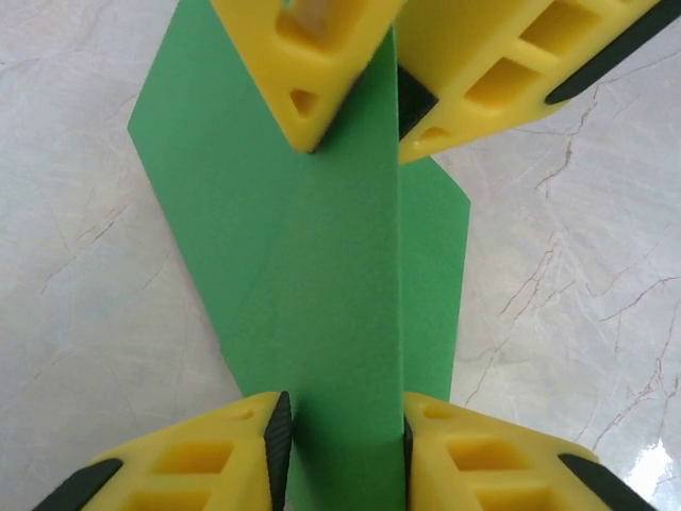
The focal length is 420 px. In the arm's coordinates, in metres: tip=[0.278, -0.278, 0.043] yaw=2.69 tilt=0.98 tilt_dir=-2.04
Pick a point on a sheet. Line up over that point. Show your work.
Sheet: at (309, 266)
Where the gripper would land: (338, 415)
Error right in the image ≈ -0.006 m
Error up in the image ≈ 0.028 m
Image right, in the arm's axes = (cos(yaw), sin(yaw)) = (cos(2.69), sin(2.69)) = (-0.900, 0.436)
Image up, in the arm's axes = (-sin(yaw), cos(yaw)) = (-0.436, -0.900)
Move = error right · image right + error up · image up = -0.006 · (-0.900, 0.436) + 0.028 · (-0.436, -0.900) = (-0.007, -0.028) m
Goal = tip + move = (0.278, -0.278) + (-0.007, -0.028) = (0.271, -0.306) m
Length of the move = √((-0.007)² + (-0.028)²) = 0.029 m
Lined up before moving (within 0.02 m)? 0.029 ≥ 0.02, so no
